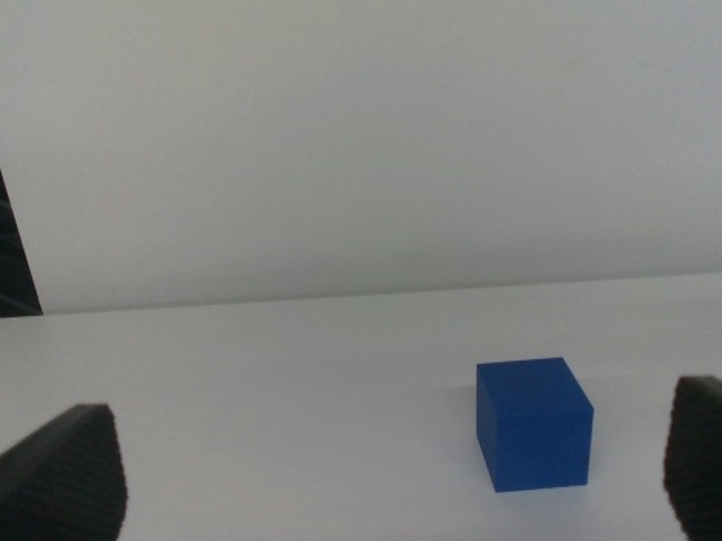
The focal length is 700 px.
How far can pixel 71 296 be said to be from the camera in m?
0.638

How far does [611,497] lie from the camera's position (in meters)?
0.367

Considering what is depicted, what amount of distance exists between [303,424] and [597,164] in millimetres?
346

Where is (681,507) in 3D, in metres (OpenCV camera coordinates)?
(0.053, 0.039, 0.115)

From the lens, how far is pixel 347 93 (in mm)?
569

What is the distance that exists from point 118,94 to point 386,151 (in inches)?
8.69

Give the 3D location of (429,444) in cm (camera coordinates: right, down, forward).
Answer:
(4.1, 10.4, 41.4)

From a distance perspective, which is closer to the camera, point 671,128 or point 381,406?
point 381,406

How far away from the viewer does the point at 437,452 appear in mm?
408

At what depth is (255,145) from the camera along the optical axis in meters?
0.584

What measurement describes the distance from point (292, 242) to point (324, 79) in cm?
14.5

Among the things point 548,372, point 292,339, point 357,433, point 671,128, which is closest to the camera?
point 548,372

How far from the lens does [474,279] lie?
643mm

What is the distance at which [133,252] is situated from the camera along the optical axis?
2.038 feet

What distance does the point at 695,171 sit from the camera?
60.6 cm

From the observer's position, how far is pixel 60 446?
0.100m

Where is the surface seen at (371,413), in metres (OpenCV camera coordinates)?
(0.006, 0.092, 0.445)

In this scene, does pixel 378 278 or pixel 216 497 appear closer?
pixel 216 497

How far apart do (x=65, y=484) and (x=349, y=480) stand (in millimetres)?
306

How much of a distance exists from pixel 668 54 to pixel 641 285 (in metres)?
0.189

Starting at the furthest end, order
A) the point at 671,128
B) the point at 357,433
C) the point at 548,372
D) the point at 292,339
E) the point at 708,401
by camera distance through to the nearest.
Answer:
the point at 671,128 → the point at 292,339 → the point at 357,433 → the point at 548,372 → the point at 708,401

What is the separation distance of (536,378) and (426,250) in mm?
264

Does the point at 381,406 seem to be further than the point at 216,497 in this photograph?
Yes
